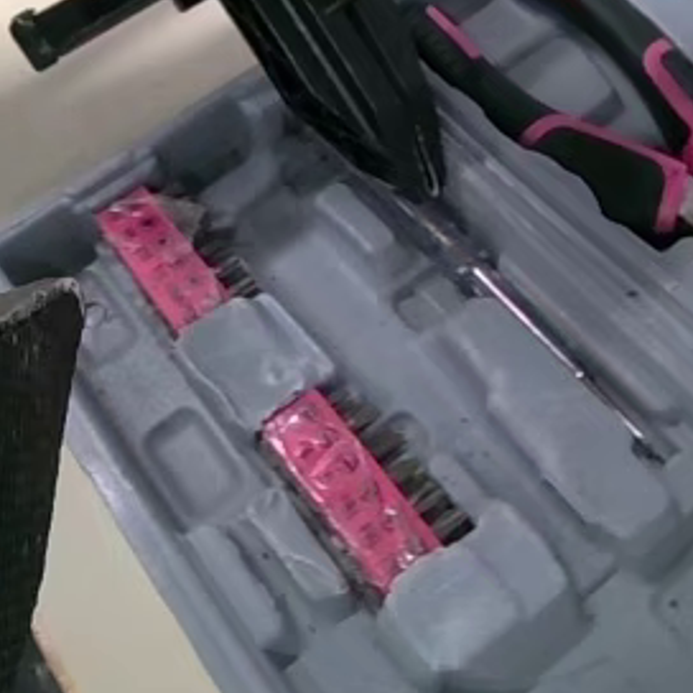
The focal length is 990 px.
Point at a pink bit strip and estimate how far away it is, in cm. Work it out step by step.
Location: (363, 505)
Edge pixels: (287, 407), (406, 566)
Apparent size = √((406 − 287)² + (566 − 407)²) = 199 px
Actual size ≈ 4.4 cm
Distance = focal length × actual size ÷ apparent size = 990 × 4.4 ÷ 199 = 21.9 cm
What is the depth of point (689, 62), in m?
0.266
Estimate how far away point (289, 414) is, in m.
0.225
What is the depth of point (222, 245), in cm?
26.1
